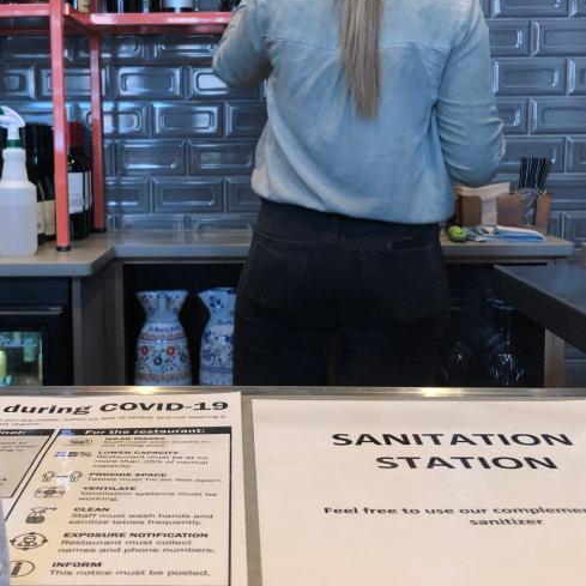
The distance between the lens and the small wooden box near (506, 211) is 117.9 in.
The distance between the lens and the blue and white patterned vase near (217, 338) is 116.2 in.
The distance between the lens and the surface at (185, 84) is 126.0 in.
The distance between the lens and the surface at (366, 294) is 87.4 in.
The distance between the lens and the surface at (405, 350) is 89.6 in.
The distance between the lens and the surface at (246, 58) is 89.9 in.
